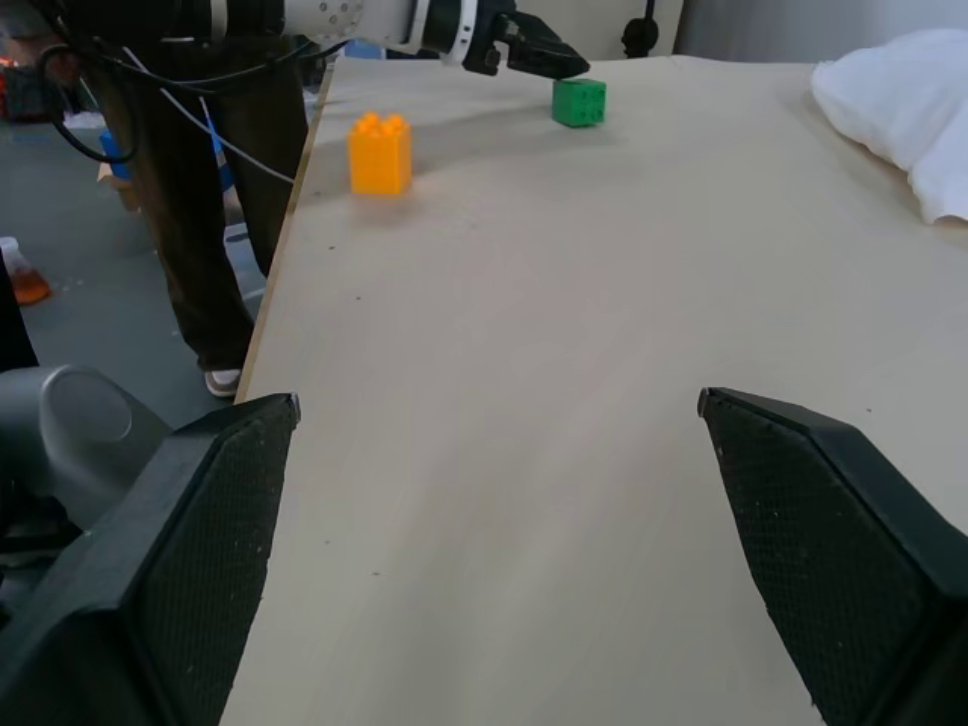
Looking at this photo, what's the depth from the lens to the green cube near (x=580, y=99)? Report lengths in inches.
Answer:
18.7 inches
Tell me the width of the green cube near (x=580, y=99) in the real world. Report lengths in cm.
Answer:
4.2 centimetres
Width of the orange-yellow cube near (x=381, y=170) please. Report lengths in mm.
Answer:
38 millimetres
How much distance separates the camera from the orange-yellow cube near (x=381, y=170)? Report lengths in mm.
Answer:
369 millimetres
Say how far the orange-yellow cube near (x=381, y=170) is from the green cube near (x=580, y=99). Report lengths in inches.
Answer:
7.8 inches
